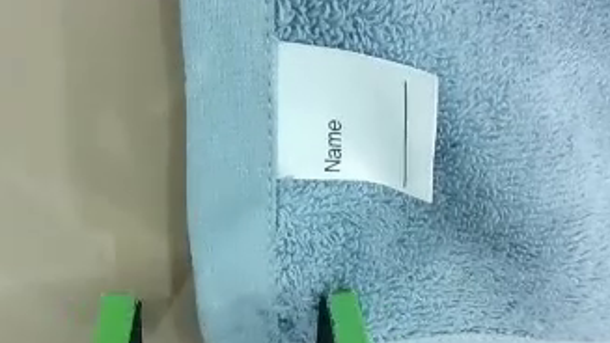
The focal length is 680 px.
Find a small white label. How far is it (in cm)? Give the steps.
Location: (357, 114)
Edges: (278, 107), (434, 133)
Apparent size = √((434 − 278)² + (133 − 107)²) = 158 px
Real size ≈ 3.3 cm
Depth = focal length × real size ÷ apparent size = 680 × 3.3 ÷ 158 = 14.2 cm
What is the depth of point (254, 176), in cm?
14.4
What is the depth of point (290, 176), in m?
0.144
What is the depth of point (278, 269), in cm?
15.3
